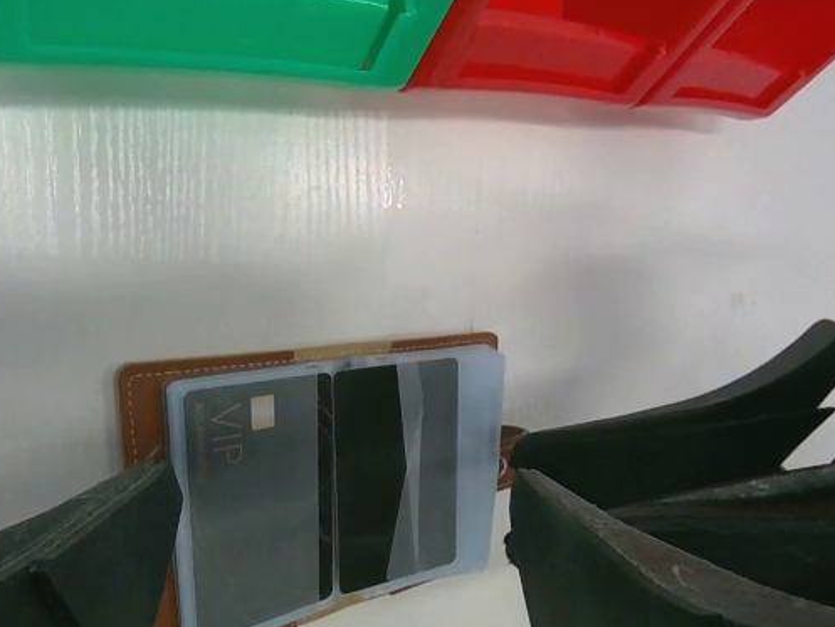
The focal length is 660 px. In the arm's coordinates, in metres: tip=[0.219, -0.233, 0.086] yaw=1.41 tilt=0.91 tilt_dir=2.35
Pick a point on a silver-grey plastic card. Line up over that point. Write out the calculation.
Silver-grey plastic card: at (257, 500)
Spot straight below the gripper: (211, 419)
Offset right in the picture ~ 0.015 m
Offset up in the picture ~ -0.029 m
Picture right, in the arm's axes = (cos(yaw), sin(yaw)) = (cos(1.41), sin(1.41)) = (0.160, 0.987)
Picture up, in the arm's axes = (-sin(yaw), cos(yaw)) = (-0.987, 0.160)
Move = offset right * picture right + offset up * picture up = 0.015 * (0.160, 0.987) + (-0.029) * (-0.987, 0.160) = (0.031, 0.010) m
Target = tip + move = (0.219, -0.233) + (0.031, 0.010) = (0.250, -0.223) m
Distance to move = sqrt(0.031**2 + 0.010**2) = 0.033 m
Lined up before the move (within 0.02 m)? 0.033 >= 0.02, so no
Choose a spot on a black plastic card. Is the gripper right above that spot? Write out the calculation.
Black plastic card: at (388, 474)
Spot straight below the gripper: (211, 419)
Offset right in the picture ~ 0.069 m
Offset up in the picture ~ -0.029 m
Picture right, in the arm's axes = (cos(yaw), sin(yaw)) = (cos(1.41), sin(1.41)) = (0.160, 0.987)
Picture up, in the arm's axes = (-sin(yaw), cos(yaw)) = (-0.987, 0.160)
Move = offset right * picture right + offset up * picture up = 0.069 * (0.160, 0.987) + (-0.029) * (-0.987, 0.160) = (0.040, 0.063) m
Target = tip + move = (0.219, -0.233) + (0.040, 0.063) = (0.259, -0.170) m
Distance to move = sqrt(0.040**2 + 0.063**2) = 0.075 m
Lined up (within 0.02 m)? 0.075 >= 0.02, so no
